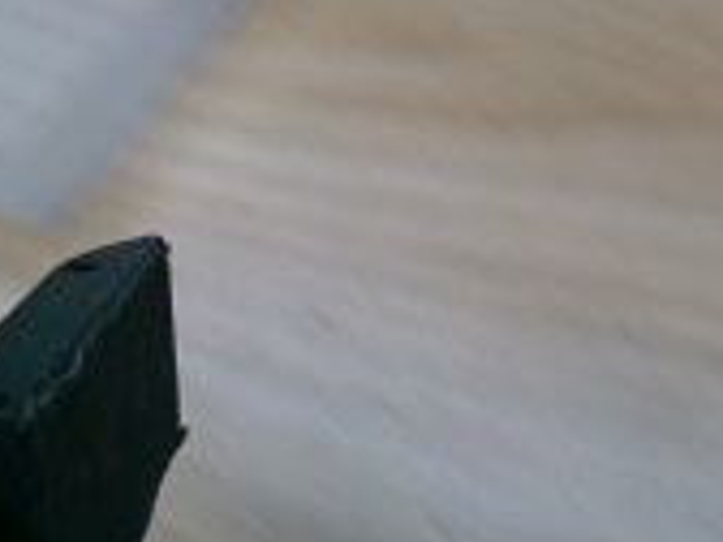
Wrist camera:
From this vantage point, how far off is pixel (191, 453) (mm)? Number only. 132
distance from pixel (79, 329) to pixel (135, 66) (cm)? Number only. 10.7
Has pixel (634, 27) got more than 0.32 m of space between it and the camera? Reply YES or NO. NO
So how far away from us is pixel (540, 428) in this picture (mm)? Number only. 134
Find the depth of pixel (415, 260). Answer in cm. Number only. 15.1
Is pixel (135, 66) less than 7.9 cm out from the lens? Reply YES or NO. NO
